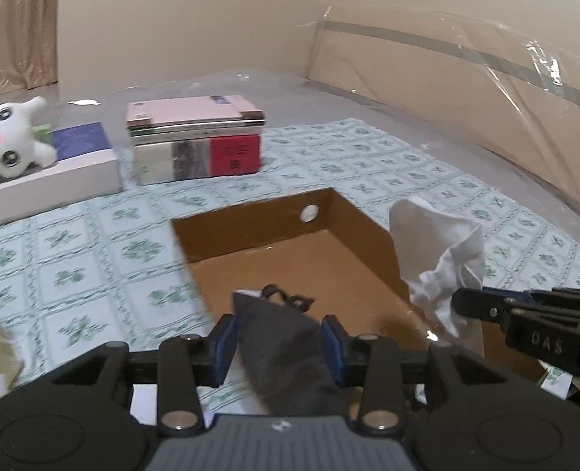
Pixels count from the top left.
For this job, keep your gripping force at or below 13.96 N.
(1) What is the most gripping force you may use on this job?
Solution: 13.96 N
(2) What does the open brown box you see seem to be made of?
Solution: It seems to be made of cardboard.
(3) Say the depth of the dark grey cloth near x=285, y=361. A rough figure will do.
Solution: ~250 mm
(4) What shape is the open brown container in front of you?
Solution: Rectangular, like a box
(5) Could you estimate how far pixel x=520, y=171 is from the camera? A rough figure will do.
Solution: ~909 mm
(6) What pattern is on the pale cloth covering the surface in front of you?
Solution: It has a grid of lines with a leafy flower motif in the squares.
